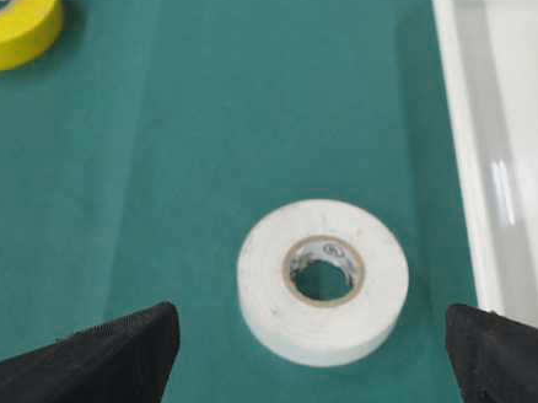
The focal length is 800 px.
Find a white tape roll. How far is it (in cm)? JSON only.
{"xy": [335, 332], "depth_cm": 33.3}
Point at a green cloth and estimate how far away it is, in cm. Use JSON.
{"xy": [112, 168], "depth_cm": 38.0}
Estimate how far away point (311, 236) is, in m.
0.354
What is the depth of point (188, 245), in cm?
36.4
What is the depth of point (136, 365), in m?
0.130
